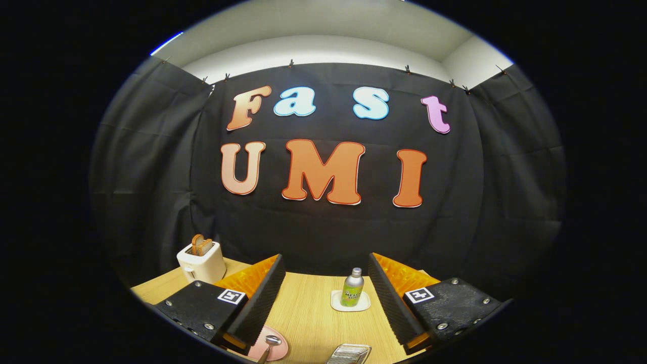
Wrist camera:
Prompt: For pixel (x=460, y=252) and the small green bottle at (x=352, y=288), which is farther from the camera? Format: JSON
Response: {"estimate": "pixel (x=460, y=252)"}

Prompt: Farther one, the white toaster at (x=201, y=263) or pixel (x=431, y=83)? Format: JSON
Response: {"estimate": "pixel (x=431, y=83)"}

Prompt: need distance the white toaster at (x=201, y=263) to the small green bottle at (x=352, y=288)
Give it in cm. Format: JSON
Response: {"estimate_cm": 48.9}

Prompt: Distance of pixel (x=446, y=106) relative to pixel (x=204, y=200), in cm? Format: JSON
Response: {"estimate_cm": 159.3}

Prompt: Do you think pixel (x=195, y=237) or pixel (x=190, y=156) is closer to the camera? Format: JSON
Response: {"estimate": "pixel (x=195, y=237)"}

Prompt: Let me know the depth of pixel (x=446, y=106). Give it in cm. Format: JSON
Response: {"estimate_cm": 67.3}

